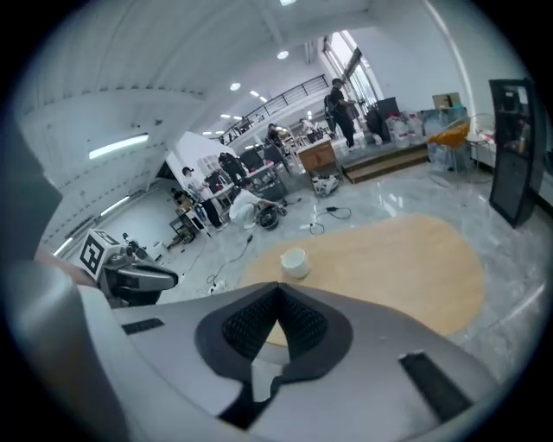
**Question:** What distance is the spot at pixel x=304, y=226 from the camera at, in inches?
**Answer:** 68.1 inches

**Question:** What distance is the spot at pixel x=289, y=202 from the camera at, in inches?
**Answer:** 107.0 inches

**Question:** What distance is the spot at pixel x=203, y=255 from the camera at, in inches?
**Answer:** 100.3 inches

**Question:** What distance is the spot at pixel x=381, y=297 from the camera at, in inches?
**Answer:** 12.2 inches

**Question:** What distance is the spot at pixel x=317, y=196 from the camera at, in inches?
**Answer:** 91.4 inches

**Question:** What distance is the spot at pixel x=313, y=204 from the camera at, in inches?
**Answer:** 84.4 inches

